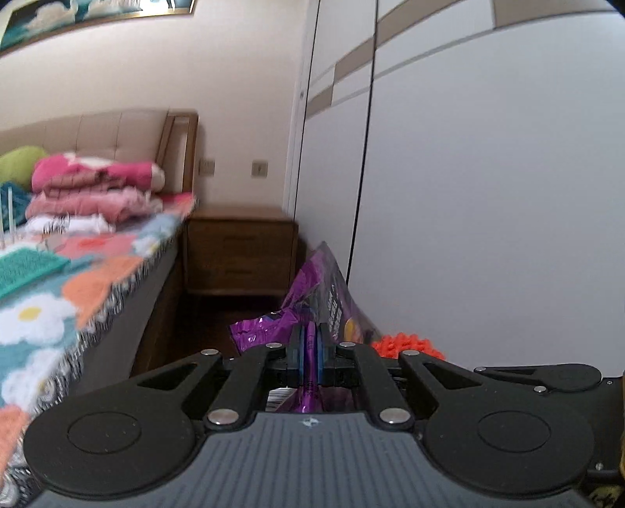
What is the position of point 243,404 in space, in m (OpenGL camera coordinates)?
(-0.015, -0.035, -0.063)

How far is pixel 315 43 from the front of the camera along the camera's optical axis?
3.687 feet

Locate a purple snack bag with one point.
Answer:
(324, 296)

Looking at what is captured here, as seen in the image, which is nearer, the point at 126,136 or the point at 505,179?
the point at 505,179

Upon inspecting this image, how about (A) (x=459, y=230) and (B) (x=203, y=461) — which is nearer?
(B) (x=203, y=461)

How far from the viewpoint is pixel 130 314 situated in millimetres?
479

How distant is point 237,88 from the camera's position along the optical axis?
1.231m

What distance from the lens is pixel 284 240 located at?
1175 millimetres

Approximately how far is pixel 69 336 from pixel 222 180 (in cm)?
119.2

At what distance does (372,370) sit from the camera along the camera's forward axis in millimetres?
81

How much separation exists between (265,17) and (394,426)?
170.2 cm

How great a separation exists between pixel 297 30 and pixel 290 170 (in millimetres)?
802

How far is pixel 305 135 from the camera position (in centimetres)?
125.5

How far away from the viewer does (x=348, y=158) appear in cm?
78.8

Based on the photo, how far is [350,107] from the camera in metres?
0.765

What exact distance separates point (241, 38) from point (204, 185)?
2.630ft

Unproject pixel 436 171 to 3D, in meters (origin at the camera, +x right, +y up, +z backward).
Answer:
(0.217, 0.144, -0.442)

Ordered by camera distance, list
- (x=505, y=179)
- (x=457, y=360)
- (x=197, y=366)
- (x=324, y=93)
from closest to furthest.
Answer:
(x=197, y=366) → (x=505, y=179) → (x=457, y=360) → (x=324, y=93)
